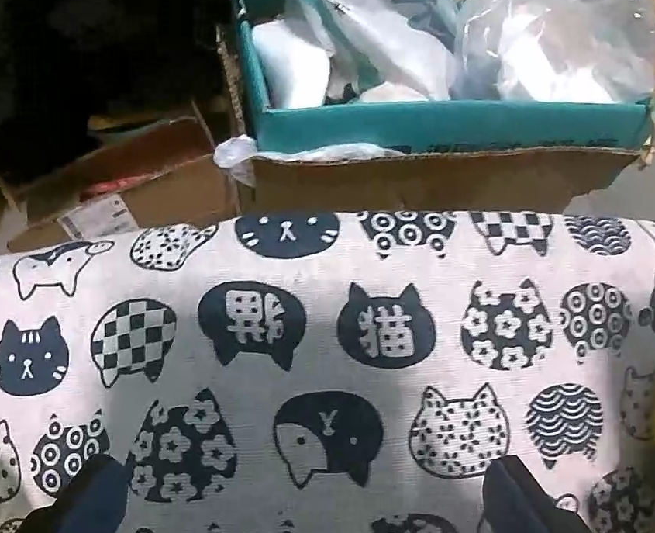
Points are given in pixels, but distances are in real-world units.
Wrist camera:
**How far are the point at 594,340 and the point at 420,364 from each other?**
Around 8.4 centimeters

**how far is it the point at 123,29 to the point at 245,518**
Around 41.8 centimeters

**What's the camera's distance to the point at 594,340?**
Around 18.5 centimeters

